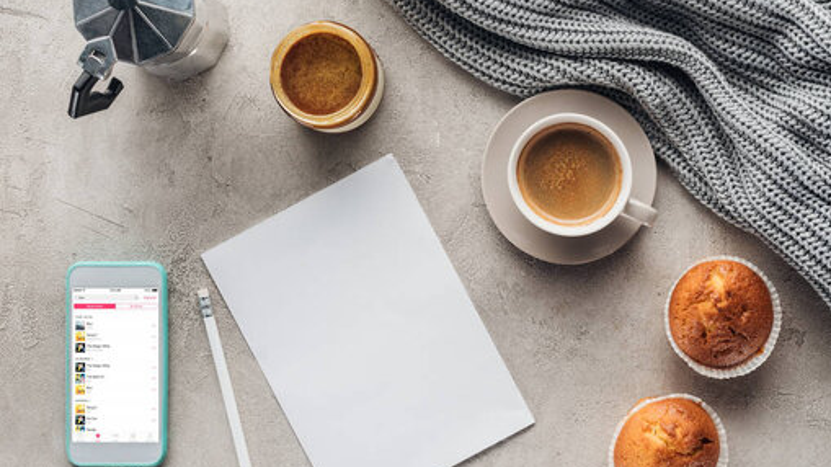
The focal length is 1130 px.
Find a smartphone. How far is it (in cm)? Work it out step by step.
Pixel: (116, 364)
Edges: (116, 262), (116, 466)
Span in the image = 466 - 262 = 204 px
Actual span: about 14.2 cm
Distance = focal length * actual span / span in the image = 1130 * 14.2 / 204 = 78.7 cm
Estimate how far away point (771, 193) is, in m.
0.747
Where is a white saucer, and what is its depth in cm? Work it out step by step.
Pixel: (518, 219)
Edges: (529, 253), (599, 95)
Span in the image = sqrt((599 - 529)^2 + (253 - 95)^2) = 173 px
Actual span: about 11.7 cm
Distance = focal length * actual span / span in the image = 1130 * 11.7 / 173 = 76.4 cm
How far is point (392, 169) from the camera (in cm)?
78.5
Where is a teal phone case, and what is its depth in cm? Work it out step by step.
Pixel: (162, 373)
Edges: (118, 262), (118, 466)
Span in the image = 466 - 262 = 204 px
Actual span: about 14.1 cm
Distance = focal length * actual span / span in the image = 1130 * 14.1 / 204 = 78.1 cm
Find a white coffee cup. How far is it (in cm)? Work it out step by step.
Pixel: (614, 208)
Edges: (515, 144), (652, 222)
Span in the image = sqrt((652 - 515)^2 + (222 - 144)^2) = 158 px
Actual span: about 10.3 cm
Distance = focal length * actual span / span in the image = 1130 * 10.3 / 158 = 73.7 cm
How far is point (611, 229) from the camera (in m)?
0.767
